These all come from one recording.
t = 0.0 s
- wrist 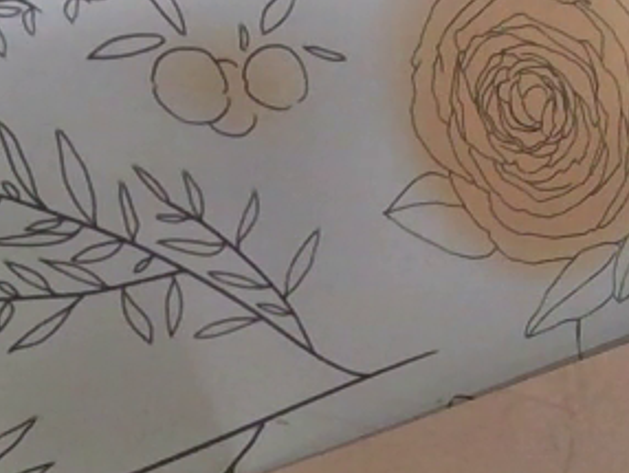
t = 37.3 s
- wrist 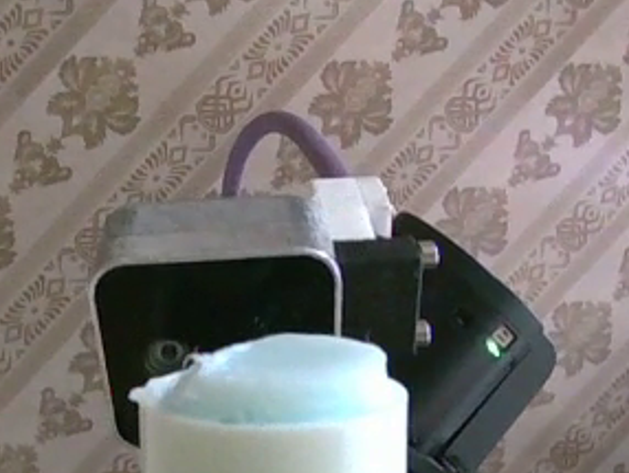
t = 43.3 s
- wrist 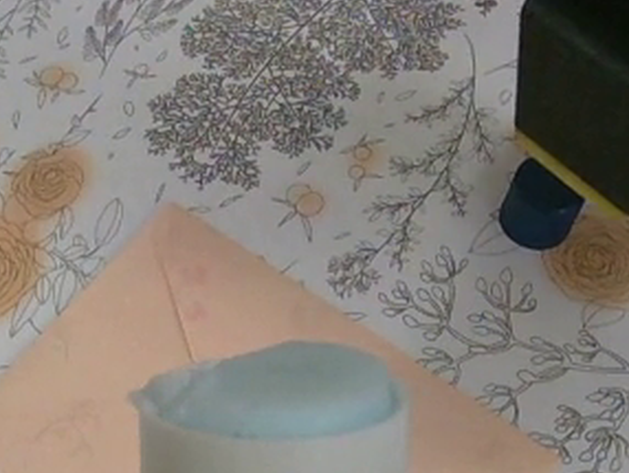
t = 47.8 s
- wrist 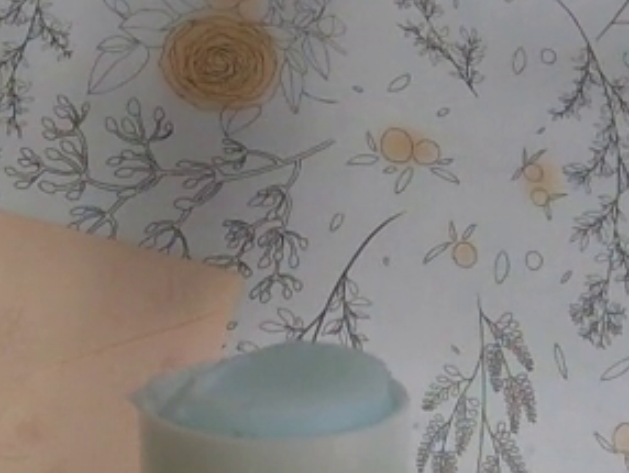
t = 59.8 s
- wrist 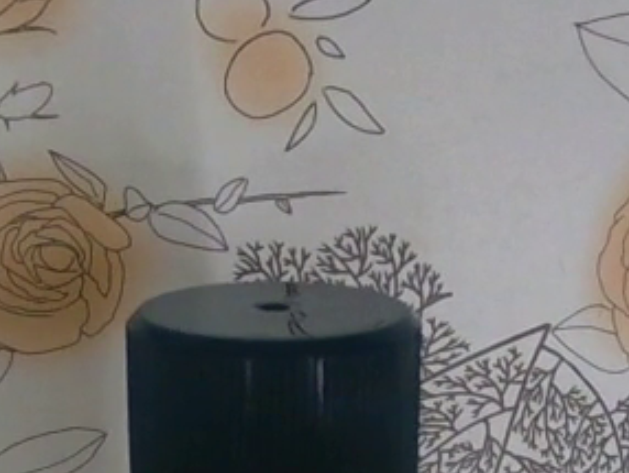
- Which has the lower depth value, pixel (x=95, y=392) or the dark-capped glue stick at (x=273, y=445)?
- The dark-capped glue stick at (x=273, y=445).
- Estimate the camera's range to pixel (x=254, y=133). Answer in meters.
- 0.122 m.
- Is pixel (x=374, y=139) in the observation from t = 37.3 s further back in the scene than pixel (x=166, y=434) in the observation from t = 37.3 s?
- Yes.
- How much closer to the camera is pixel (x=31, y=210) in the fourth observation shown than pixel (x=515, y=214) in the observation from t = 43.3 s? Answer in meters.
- 0.047 m.
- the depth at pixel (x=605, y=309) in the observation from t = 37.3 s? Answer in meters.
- 0.748 m.
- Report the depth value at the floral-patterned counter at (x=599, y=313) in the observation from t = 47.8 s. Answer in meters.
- 0.274 m.
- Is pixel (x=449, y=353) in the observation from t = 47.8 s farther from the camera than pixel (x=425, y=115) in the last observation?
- Yes.
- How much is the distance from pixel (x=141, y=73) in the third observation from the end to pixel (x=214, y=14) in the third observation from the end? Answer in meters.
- 0.043 m.
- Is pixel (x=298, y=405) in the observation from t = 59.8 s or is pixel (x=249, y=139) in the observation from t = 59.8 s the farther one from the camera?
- Pixel (x=249, y=139) in the observation from t = 59.8 s.
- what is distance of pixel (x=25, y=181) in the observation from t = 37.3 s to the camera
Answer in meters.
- 0.621 m.
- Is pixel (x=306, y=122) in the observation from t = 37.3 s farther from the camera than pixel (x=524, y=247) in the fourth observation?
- Yes.
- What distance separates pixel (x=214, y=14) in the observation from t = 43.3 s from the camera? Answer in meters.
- 0.366 m.
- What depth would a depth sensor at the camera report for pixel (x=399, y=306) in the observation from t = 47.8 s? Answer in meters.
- 0.264 m.
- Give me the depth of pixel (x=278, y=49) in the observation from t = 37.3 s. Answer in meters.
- 0.653 m.
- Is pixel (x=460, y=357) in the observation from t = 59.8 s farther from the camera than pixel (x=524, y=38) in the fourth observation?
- No.
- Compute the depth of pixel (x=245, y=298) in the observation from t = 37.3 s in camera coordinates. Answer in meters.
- 0.149 m.
